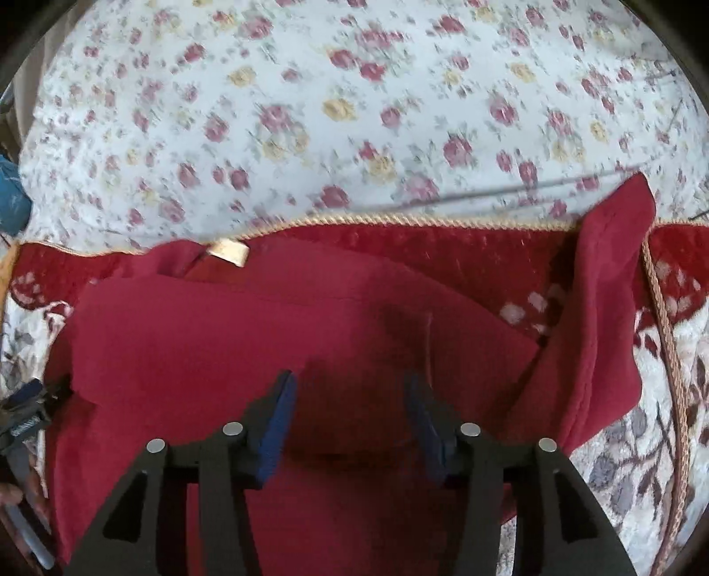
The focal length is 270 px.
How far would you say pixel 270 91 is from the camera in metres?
0.18

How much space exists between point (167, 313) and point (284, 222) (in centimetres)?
13.8

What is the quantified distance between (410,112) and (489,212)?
0.11 metres

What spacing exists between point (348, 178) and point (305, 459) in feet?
0.69

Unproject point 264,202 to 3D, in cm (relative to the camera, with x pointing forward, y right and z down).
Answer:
(23.9, -8.2, -9.8)

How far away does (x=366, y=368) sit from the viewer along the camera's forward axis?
0.478 feet

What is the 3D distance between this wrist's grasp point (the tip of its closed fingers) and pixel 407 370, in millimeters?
31

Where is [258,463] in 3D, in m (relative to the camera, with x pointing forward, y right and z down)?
(0.068, -0.027, 0.047)

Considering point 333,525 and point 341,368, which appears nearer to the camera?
point 333,525

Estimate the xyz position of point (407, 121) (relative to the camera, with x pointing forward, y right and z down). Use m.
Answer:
(0.181, 0.046, -0.149)

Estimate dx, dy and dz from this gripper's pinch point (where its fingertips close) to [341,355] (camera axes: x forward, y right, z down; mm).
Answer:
(24, -6, -8)

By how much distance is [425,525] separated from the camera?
93mm

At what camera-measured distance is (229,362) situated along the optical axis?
0.509 feet

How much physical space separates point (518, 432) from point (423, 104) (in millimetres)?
236

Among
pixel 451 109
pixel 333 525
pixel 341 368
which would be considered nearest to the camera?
pixel 333 525

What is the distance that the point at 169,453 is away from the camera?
0.06 metres

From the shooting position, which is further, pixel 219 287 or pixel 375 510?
pixel 219 287

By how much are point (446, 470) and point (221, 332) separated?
15.7 cm

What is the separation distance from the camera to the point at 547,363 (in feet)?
0.38

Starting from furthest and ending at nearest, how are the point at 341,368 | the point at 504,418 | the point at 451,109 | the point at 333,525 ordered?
the point at 451,109 > the point at 341,368 > the point at 504,418 > the point at 333,525

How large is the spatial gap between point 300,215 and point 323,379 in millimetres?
164

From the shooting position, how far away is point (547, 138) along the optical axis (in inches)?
6.33

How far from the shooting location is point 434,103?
170 millimetres

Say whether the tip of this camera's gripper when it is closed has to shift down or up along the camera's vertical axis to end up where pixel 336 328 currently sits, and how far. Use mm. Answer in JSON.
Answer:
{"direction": "up", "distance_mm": 22}

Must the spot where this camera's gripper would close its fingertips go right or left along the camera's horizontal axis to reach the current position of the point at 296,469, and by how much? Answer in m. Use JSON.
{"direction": "left", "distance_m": 0.027}

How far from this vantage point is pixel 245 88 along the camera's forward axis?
0.18 m

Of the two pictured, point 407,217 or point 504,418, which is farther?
point 407,217
